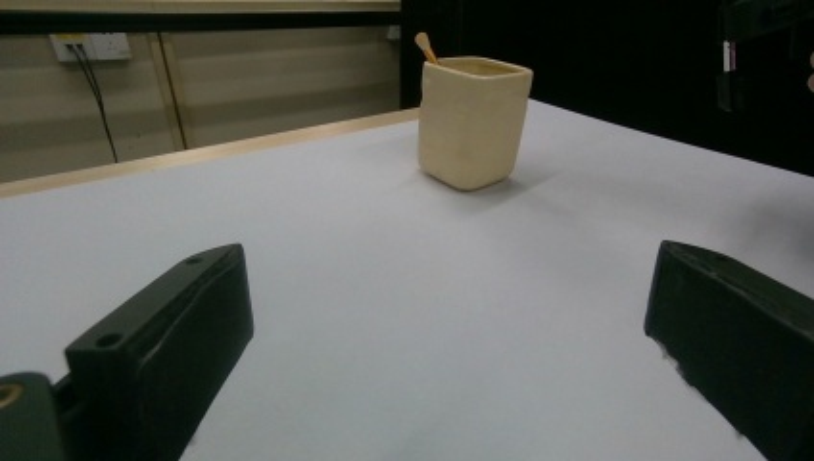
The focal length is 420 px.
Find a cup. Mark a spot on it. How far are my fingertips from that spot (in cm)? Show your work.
Where the fingertips would meet: at (443, 258), depth ~ 11.4 cm
Cup: at (473, 120), depth ~ 36.6 cm
Forward = object depth - fingertip depth = 36.6 - 11.4 = 25.2 cm
Right of the fingertips ~ 4.8 cm
Down from the fingertips ~ -10.5 cm
Total distance = sqrt(forward**2 + right**2 + down**2) = sqrt(25.2**2 + 4.8**2 + (-10.5)**2) = 27.7 cm
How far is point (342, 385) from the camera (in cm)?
21.3
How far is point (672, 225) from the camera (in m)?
0.376
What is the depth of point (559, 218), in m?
0.376
